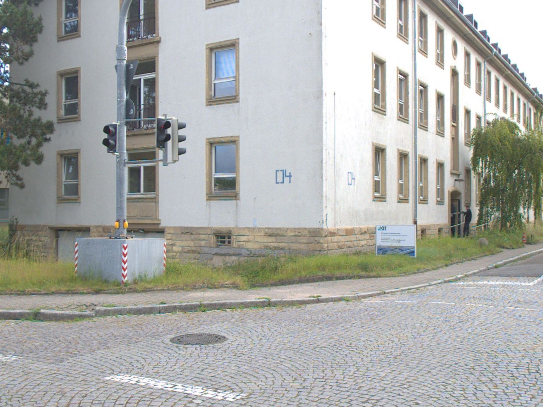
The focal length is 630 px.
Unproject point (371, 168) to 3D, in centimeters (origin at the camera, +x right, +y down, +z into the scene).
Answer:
(398, -135, 2522)

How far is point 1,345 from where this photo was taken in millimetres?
7594

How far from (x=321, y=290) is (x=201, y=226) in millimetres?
10875

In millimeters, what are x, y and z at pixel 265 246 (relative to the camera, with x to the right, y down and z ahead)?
(-222, 1488, 22521)

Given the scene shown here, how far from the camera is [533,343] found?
775cm

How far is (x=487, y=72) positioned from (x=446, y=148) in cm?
1216

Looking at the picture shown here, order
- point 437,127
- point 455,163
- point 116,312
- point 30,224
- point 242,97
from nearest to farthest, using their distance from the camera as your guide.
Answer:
point 116,312
point 242,97
point 30,224
point 437,127
point 455,163

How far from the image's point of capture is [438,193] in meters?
33.9

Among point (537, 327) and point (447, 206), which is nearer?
point (537, 327)

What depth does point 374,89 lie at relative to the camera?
83.7ft

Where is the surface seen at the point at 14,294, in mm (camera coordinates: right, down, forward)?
(-5125, 1729, 12321)

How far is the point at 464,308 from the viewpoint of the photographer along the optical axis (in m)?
10.8

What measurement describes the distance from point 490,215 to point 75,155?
2357 cm

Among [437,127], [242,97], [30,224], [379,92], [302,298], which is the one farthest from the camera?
[437,127]

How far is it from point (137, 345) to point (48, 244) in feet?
73.9

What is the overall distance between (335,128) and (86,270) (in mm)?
11563

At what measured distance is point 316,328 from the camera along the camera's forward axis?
28.8 feet

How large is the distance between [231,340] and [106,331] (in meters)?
2.12

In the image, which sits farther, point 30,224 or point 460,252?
point 30,224

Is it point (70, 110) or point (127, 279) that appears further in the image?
point (70, 110)

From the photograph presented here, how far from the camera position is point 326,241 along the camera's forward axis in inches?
846

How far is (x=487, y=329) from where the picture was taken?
8.64 meters

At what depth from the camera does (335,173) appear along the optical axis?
22298mm
